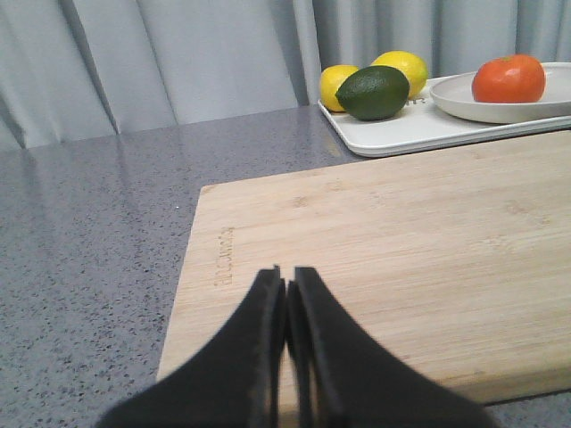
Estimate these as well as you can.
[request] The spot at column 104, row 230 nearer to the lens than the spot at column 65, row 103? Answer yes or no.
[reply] Yes.
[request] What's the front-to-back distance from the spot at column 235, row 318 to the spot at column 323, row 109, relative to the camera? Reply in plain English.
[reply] My estimate is 497 mm.
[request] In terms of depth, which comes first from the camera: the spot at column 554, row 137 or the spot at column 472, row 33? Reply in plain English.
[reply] Going with the spot at column 554, row 137.
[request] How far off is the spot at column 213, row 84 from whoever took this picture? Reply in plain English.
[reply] I'd estimate 654 mm.
